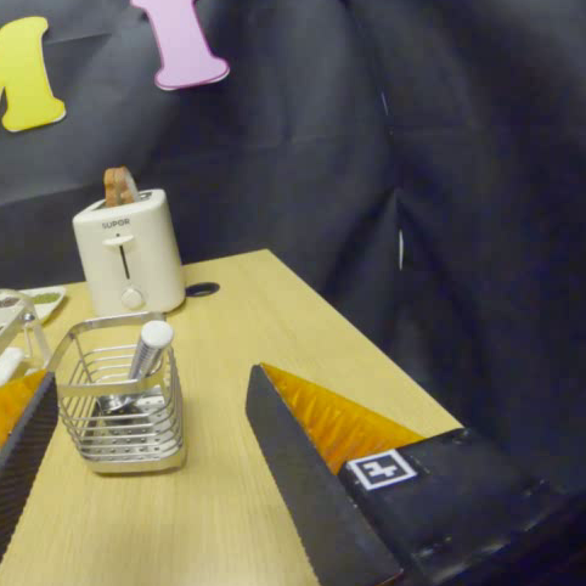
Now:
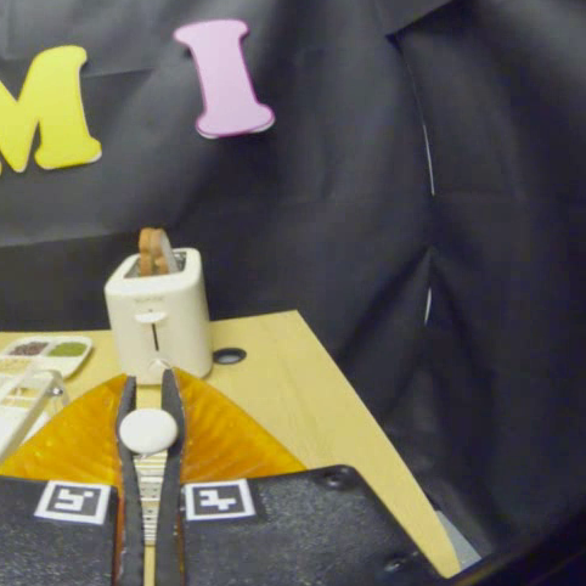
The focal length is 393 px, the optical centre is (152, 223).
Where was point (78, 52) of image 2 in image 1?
[40, 22]
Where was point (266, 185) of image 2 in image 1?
[228, 134]
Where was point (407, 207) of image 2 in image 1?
[370, 149]
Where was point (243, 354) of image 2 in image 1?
[217, 287]
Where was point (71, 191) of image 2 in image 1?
[38, 151]
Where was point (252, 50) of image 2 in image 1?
[205, 10]
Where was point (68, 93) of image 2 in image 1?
[31, 58]
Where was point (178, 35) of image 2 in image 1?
[134, 1]
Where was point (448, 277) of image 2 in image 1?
[415, 213]
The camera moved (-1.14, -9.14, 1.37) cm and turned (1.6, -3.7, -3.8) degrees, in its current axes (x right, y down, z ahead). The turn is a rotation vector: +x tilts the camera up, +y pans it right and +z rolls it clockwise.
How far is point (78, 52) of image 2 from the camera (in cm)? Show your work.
Match in image 1: (40, 22)
Lens distortion: too large to triangulate
Depth by eye: about 78.3 cm
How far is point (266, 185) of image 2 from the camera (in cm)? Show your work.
Match in image 1: (228, 134)
Lens distortion: too large to triangulate
Depth by eye: about 77.8 cm
